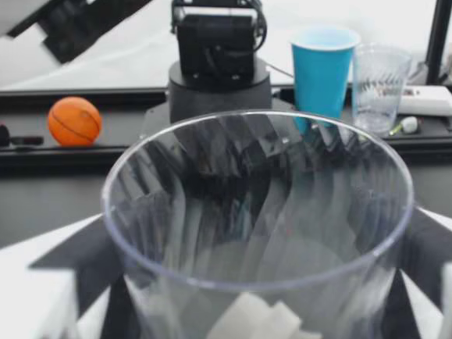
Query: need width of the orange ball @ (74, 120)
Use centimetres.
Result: approx. 6 centimetres
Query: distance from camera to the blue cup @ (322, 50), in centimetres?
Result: approx. 61 centimetres
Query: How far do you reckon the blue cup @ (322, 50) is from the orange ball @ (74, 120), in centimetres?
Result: approx. 31 centimetres
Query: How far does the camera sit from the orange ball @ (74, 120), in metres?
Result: approx. 0.60 metres
